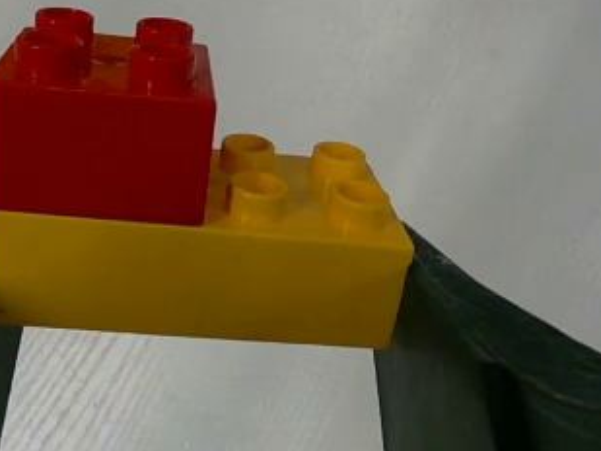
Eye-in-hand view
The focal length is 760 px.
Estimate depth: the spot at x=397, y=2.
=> ~37.9 cm.
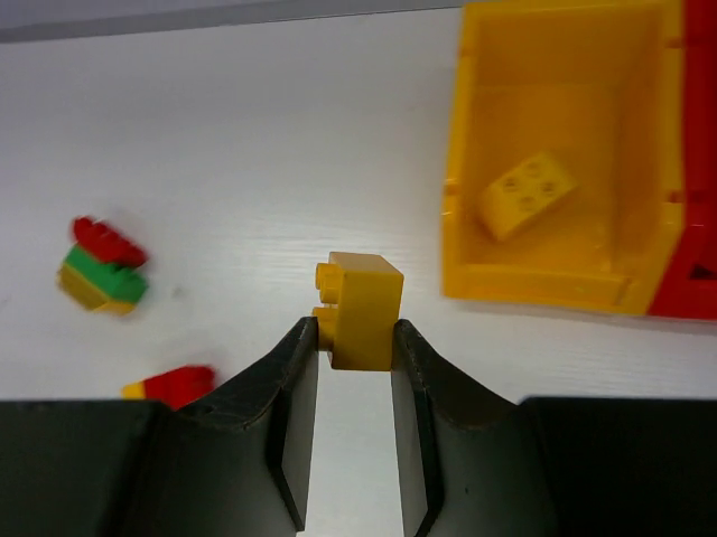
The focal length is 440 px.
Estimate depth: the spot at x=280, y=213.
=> ~36.2 cm.
